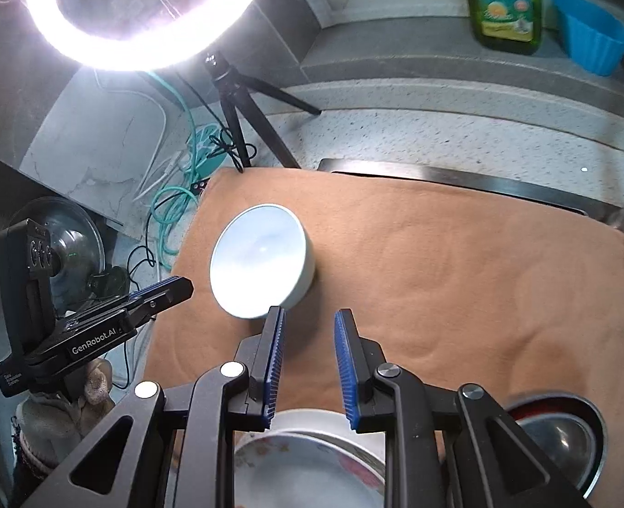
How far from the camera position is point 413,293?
0.24m

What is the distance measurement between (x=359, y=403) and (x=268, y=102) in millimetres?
474

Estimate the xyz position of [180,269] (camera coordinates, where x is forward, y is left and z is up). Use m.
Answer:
(0.375, 0.189, -0.024)

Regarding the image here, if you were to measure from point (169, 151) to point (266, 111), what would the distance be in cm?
25.6

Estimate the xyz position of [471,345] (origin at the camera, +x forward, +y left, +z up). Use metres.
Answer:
(0.200, -0.133, -0.077)

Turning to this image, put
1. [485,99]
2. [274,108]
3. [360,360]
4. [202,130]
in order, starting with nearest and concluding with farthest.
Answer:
[360,360], [485,99], [274,108], [202,130]

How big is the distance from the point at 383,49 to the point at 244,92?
187mm

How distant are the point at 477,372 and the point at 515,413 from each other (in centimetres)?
5.6

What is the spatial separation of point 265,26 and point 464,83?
0.859 ft

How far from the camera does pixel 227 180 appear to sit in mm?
392

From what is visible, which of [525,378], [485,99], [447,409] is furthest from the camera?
[485,99]

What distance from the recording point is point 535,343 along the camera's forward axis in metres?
0.17

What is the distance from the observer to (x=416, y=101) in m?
0.32

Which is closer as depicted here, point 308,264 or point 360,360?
point 360,360

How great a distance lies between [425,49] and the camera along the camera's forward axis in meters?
0.26

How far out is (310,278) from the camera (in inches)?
9.70

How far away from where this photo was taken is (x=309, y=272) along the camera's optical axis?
243 millimetres

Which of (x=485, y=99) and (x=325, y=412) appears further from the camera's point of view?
(x=485, y=99)

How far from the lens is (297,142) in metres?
0.41

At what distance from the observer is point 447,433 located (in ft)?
0.21

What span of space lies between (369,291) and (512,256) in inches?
5.45

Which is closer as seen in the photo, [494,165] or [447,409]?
[447,409]

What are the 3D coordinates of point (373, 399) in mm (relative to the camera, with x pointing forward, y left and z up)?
(73, -18, -42)
